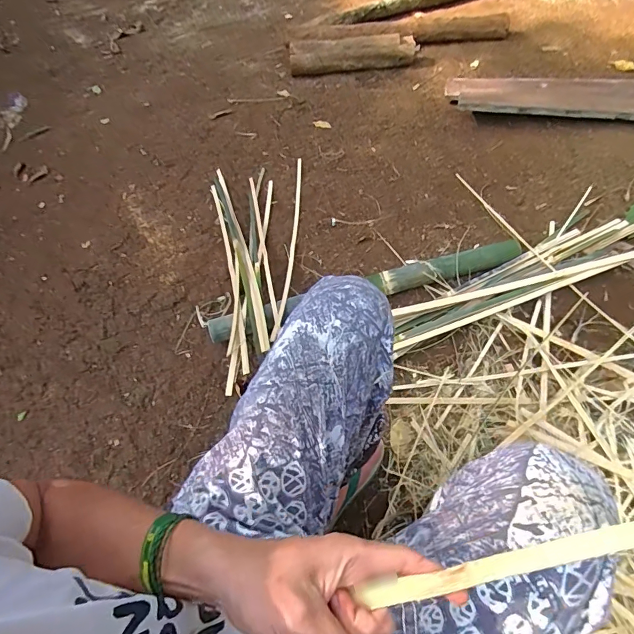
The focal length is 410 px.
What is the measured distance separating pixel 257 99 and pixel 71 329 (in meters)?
1.072

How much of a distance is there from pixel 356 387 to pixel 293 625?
25.2 centimetres

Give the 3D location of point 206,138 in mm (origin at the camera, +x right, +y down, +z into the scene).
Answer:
(-391, -640, 1494)

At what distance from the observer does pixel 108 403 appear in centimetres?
96.0

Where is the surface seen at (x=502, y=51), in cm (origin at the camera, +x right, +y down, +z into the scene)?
(72.4, -103.6, 154.9)

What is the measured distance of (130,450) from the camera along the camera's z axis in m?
0.884

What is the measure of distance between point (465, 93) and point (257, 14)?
130.5 cm

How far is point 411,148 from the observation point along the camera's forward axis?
4.235ft

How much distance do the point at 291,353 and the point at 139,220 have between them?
3.374 ft

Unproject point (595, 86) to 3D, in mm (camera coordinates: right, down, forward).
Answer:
(919, -758, 1292)

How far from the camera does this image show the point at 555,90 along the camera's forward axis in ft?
4.325

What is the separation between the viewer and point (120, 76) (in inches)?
76.80

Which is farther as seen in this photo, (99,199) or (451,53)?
(451,53)

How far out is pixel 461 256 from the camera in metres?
0.979

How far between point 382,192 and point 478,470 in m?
0.954

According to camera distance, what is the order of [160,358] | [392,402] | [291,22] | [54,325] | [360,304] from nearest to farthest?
1. [360,304]
2. [392,402]
3. [160,358]
4. [54,325]
5. [291,22]

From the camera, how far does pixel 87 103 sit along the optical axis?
1891 mm

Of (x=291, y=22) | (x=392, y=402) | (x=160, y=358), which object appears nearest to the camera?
(x=392, y=402)

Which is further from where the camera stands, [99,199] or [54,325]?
[99,199]

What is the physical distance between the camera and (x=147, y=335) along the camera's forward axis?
3.417 ft

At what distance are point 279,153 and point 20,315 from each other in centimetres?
88.3

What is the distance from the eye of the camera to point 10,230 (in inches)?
55.19

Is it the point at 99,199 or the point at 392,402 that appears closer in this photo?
the point at 392,402
